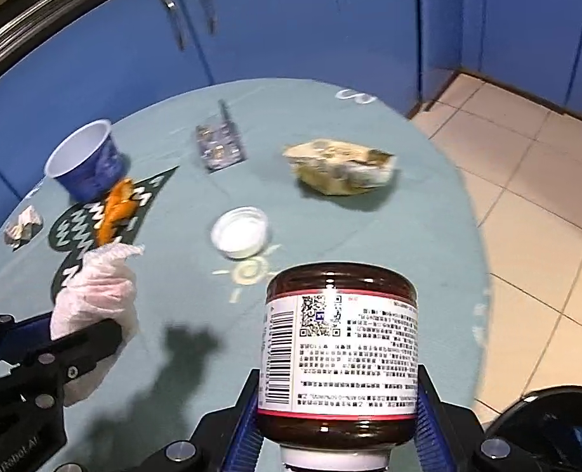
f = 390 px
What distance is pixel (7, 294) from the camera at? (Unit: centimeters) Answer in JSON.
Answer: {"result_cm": 32.8}
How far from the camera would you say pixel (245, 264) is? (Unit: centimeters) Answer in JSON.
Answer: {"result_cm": 27.1}
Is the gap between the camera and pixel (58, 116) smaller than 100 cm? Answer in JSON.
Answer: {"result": true}
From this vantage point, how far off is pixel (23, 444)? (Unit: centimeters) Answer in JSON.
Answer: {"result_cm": 8.0}
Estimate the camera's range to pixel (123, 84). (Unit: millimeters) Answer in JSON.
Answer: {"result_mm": 529}
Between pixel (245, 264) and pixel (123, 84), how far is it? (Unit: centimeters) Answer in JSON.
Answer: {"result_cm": 42.9}
